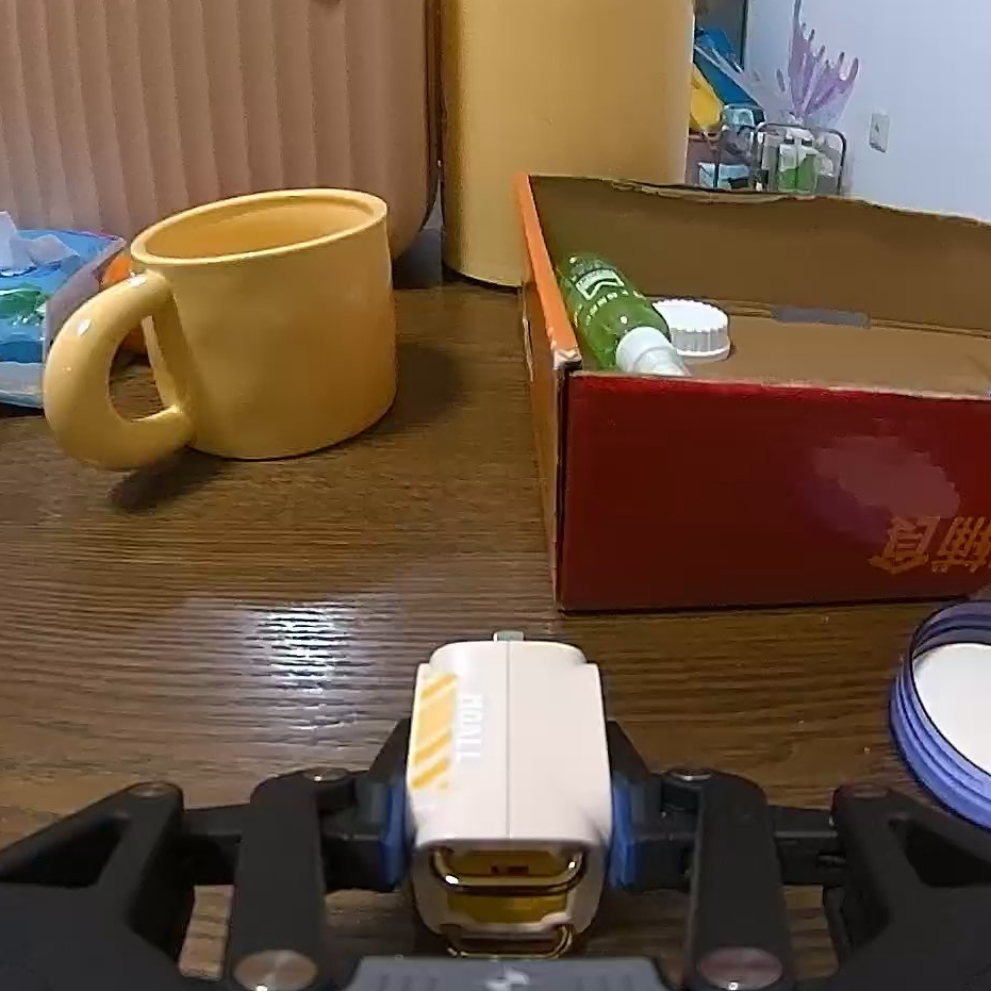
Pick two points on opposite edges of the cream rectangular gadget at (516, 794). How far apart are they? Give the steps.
Actual size: about 3.0 cm
Opposite edges: (408, 794), (610, 794)
Size in the image = 610 - 408 = 202 px
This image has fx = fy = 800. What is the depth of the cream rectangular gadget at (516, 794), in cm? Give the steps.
Depth = focal length * actual size / size in the image = 800 * 3.0 / 202 = 11.9 cm
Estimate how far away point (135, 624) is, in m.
0.206
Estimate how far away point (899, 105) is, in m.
1.402
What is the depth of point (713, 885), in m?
0.075
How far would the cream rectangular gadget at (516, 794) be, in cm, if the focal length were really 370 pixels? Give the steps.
Depth = focal length * actual size / size in the image = 370 * 3.0 / 202 = 5.5 cm
